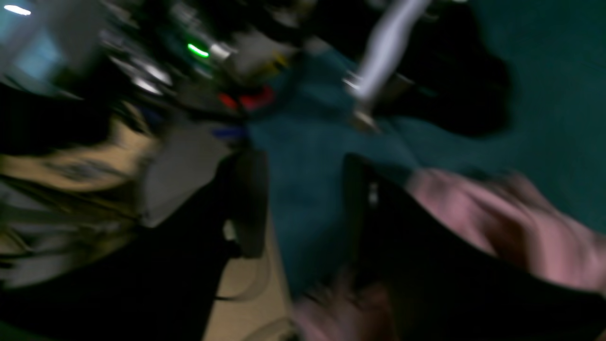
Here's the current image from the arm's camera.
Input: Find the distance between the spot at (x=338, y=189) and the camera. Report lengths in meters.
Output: 0.244m
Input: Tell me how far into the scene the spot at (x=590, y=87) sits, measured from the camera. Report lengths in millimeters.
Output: 203mm
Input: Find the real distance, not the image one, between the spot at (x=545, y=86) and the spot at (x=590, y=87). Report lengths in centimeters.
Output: 2.9cm
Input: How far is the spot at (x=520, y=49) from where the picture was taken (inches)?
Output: 9.3in
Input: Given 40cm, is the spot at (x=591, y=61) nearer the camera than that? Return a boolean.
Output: true
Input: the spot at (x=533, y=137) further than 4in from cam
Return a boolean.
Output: true
